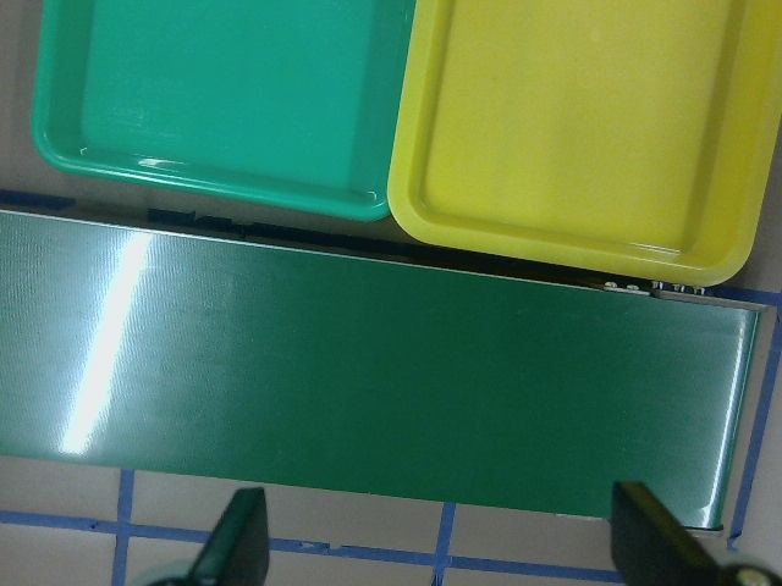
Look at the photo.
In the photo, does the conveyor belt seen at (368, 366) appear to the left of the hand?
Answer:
yep
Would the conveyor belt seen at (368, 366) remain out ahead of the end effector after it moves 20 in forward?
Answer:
nope
